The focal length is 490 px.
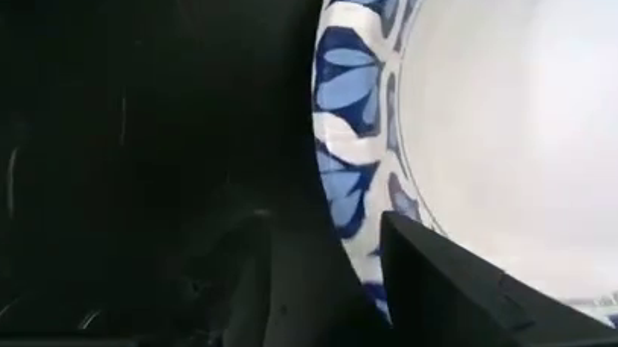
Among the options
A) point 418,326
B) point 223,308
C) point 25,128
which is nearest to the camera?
point 223,308

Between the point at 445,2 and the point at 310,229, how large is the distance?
90 mm

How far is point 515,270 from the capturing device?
0.612ft

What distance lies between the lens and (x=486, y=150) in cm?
18.4

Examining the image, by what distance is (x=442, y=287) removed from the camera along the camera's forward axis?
7.5cm

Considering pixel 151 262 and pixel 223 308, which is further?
pixel 151 262

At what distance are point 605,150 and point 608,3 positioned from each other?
0.176 feet

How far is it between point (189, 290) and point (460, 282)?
0.04 m

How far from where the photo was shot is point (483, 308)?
2.59 inches

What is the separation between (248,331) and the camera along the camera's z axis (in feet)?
0.25

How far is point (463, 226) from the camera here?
0.604 feet

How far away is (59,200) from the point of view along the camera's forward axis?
159 millimetres

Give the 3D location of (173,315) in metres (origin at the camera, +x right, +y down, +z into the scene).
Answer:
(-0.017, 0.018, 0.063)

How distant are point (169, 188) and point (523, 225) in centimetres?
13.0

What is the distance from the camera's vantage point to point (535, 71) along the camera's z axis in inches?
7.13

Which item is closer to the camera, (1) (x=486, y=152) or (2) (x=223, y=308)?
(2) (x=223, y=308)

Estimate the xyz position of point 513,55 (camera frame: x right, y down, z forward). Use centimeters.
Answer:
(7.4, -4.3, 17.9)

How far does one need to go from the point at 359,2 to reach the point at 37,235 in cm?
12.7

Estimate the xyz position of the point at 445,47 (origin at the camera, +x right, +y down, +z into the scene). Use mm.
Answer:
(48, -45, 175)

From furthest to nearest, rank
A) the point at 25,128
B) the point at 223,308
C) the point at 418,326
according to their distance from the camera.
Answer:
1. the point at 25,128
2. the point at 418,326
3. the point at 223,308

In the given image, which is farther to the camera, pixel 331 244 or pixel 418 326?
pixel 331 244

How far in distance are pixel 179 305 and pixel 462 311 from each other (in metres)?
0.04

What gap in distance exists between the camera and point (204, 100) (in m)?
0.16
